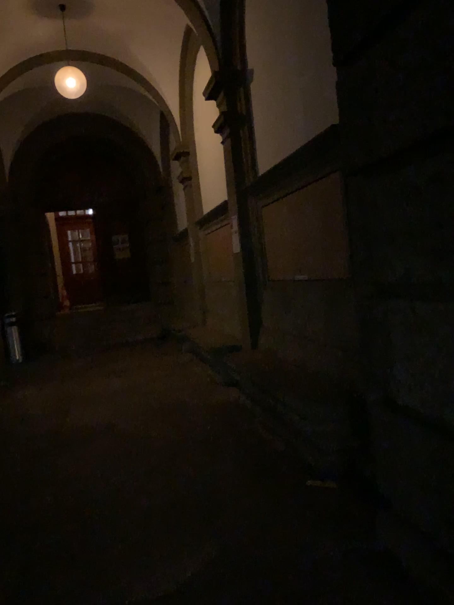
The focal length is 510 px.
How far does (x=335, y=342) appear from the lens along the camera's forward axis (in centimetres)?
373

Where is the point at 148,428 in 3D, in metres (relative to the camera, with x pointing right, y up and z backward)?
(-0.71, -1.23, -4.70)

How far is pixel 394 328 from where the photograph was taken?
6.98ft

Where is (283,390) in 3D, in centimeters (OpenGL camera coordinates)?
(48, -78, -417)

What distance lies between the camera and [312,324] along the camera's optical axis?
13.9 feet

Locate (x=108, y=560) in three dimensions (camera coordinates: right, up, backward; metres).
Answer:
(-0.59, -1.34, -2.56)

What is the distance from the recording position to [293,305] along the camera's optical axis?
4.55 metres

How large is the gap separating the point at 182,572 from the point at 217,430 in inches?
81.2

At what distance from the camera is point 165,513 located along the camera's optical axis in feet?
9.86

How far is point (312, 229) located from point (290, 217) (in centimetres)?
43

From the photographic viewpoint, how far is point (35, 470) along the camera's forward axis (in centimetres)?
391

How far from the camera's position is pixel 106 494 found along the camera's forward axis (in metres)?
3.36

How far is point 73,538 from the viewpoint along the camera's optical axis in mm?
2811

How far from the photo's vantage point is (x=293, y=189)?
14.3 ft
